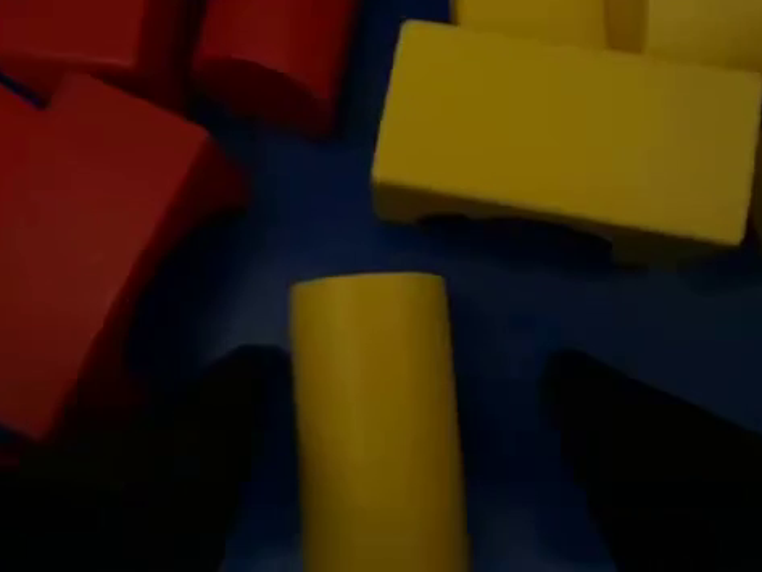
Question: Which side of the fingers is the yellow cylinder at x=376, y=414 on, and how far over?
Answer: Roughly 0.8 cm left for the yellow cylinder at x=376, y=414.

